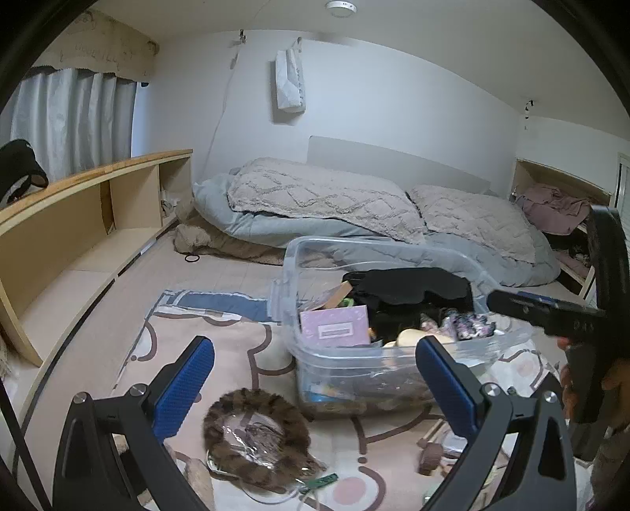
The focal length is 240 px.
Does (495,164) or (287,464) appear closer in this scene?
(287,464)

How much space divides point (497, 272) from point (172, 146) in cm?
159.7

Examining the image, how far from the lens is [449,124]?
0.995 meters

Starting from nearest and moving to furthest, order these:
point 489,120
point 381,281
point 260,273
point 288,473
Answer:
point 288,473
point 381,281
point 260,273
point 489,120

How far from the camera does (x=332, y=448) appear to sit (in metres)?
0.282

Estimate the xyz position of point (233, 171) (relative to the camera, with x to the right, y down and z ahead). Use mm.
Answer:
(-358, -444, 998)

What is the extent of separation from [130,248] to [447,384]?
2.820ft

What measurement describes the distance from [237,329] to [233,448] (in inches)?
9.62

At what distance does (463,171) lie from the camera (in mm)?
1128

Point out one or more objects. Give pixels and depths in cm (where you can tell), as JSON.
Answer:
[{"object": "low wooden shelf", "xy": [79, 220]}, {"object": "black cloth", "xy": [410, 287], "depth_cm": 37.7}, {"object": "clear plastic bin", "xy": [315, 366]}, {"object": "lilac box", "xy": [335, 326], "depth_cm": 32.4}, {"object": "plastic wrap", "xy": [256, 436], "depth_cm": 26.8}]

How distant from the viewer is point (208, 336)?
42.6 cm

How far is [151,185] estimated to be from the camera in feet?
2.297

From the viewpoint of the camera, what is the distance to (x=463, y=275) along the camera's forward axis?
433 millimetres

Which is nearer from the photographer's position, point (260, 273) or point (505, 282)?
point (260, 273)

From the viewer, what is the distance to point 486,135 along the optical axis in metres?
1.019

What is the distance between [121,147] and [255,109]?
653 millimetres

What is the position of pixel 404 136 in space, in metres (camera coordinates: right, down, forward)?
(0.467, -0.677, 1.031)

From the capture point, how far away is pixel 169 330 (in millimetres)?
402
